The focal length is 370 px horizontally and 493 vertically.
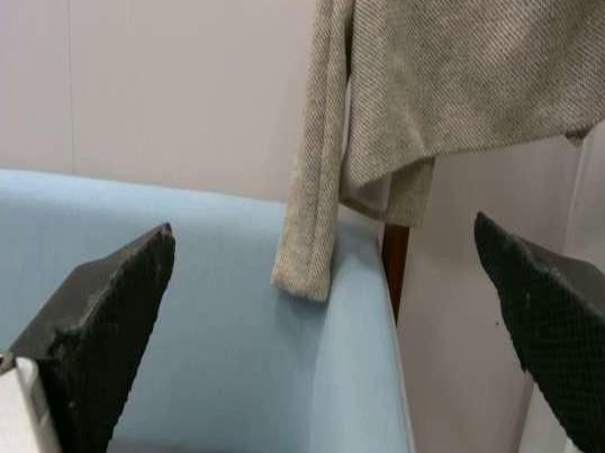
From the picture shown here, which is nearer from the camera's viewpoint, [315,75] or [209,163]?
[315,75]

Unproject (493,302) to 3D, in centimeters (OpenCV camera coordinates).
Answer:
(46.9, 14.1, 90.4)

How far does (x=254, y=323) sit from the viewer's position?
71.8 centimetres

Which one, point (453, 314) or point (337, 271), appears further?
point (453, 314)

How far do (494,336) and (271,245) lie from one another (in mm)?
609

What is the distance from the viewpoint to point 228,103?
0.803 m

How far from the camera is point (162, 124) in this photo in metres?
0.806

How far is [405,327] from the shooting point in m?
0.902

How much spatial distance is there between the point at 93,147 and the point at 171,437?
507 mm

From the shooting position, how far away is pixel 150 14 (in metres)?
0.769

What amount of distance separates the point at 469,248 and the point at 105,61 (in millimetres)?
887

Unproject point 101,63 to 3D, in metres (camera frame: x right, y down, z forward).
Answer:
(-0.436, -0.266, 0.782)

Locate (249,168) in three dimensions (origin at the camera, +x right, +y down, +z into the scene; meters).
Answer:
(-0.121, -0.099, 0.825)

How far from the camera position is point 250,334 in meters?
0.719

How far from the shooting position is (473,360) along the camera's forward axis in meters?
0.931

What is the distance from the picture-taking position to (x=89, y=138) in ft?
2.644

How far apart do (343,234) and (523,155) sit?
45.8 cm

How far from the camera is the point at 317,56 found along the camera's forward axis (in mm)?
553

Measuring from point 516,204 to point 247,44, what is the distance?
674 millimetres

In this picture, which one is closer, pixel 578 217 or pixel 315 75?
pixel 315 75

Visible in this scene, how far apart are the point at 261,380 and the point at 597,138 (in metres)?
0.765
